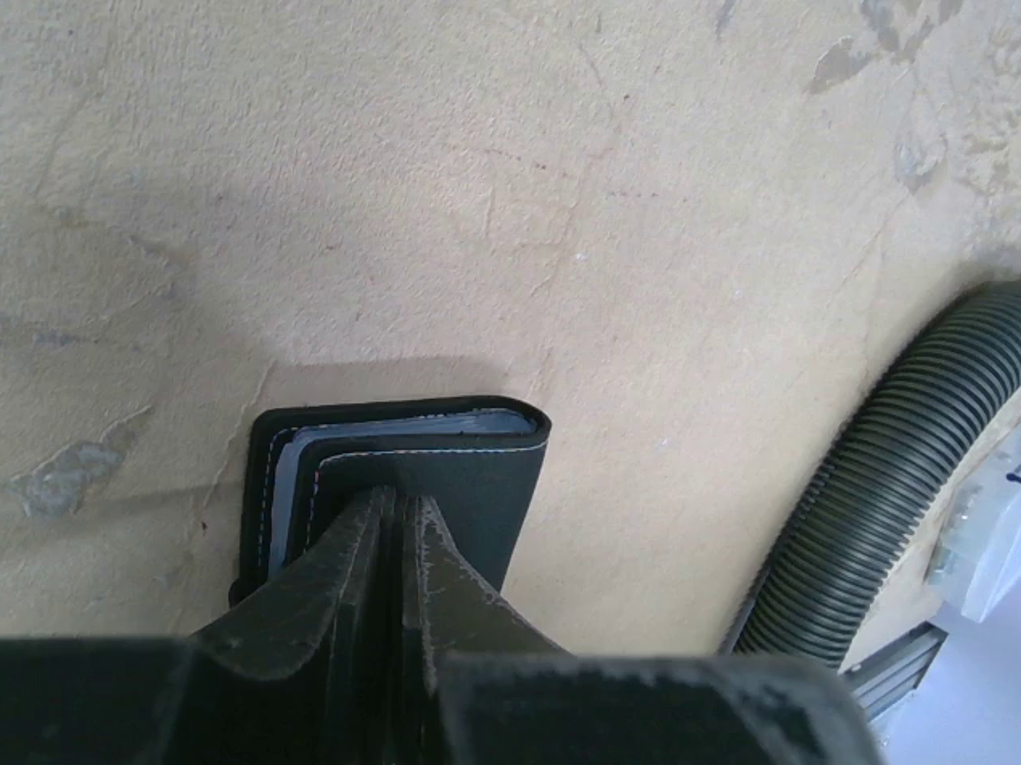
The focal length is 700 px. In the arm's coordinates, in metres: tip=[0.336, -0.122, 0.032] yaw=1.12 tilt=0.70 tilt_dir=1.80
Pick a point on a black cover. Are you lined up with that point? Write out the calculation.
Black cover: at (475, 470)
Where the gripper would land, going straight down: (341, 452)
Offset right in the image: about 0.026 m
Offset up in the image: about -0.004 m
Image right, in the arm's axes = (cos(yaw), sin(yaw)) = (cos(1.12), sin(1.12)) = (0.436, 0.900)
Image up, in the arm's axes = (-sin(yaw), cos(yaw)) = (-0.900, 0.436)
Move = offset right * image right + offset up * image up = 0.026 * (0.436, 0.900) + (-0.004) * (-0.900, 0.436) = (0.015, 0.022) m
Goal = tip + move = (0.336, -0.122) + (0.015, 0.022) = (0.351, -0.100) m
Distance to move = sqrt(0.015^2 + 0.022^2) = 0.027 m
Lined up (within 0.02 m)? 0.027 >= 0.02, so no
